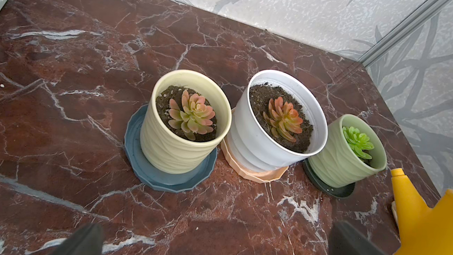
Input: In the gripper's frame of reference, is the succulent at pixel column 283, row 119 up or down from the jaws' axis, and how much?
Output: 8.9cm down
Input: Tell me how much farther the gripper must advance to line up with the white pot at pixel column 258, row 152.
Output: 19.0cm
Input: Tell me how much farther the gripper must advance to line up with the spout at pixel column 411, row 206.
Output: 16.5cm
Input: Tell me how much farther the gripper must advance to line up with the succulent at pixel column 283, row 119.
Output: 23.4cm
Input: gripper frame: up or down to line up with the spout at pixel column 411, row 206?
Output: Down
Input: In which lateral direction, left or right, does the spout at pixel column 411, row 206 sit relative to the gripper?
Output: Right
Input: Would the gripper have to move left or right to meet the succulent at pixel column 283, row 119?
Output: Right
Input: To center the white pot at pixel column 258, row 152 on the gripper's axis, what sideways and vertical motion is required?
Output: 6.0cm to the right, 11.2cm down
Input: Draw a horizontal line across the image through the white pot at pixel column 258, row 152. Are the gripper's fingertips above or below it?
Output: Below
